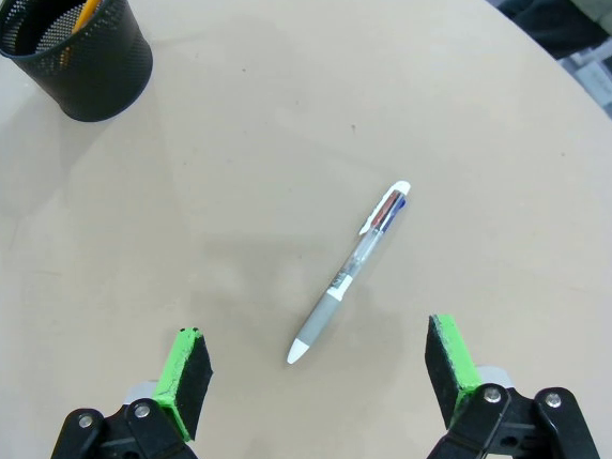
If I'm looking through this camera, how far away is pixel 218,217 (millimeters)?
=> Approximately 245 millimeters.
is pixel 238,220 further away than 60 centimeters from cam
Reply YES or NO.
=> NO
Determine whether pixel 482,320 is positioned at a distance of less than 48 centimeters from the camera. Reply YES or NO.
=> YES
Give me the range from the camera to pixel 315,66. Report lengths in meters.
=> Maybe 0.266 meters.
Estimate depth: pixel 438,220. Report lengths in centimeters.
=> Pixel 438,220 sits about 26.3 centimeters away.
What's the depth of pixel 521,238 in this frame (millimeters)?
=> The depth is 270 millimeters.
